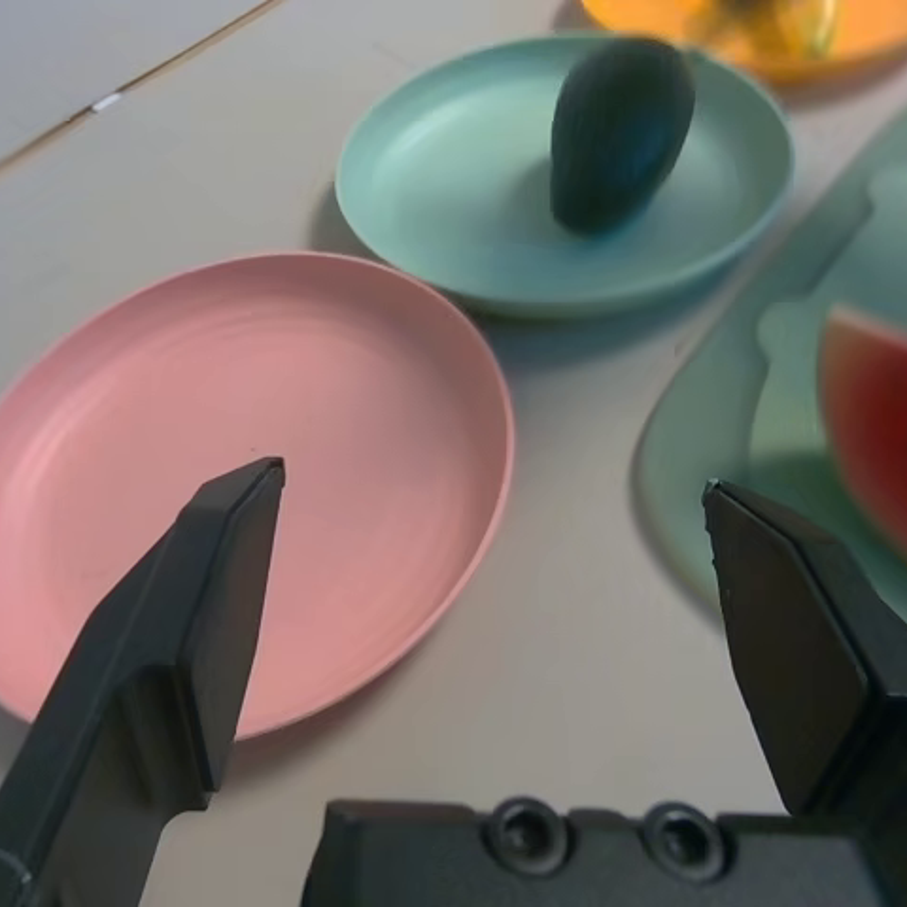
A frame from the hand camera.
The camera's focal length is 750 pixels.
1. Jaw opening for the avocado? Tell me briefly.
Width-wise, the avocado comes in at 49 millimetres.
2. How far is the avocado from where the picture was taken? Tell me briefly.
In this image, the depth of the avocado is roughly 270 millimetres.
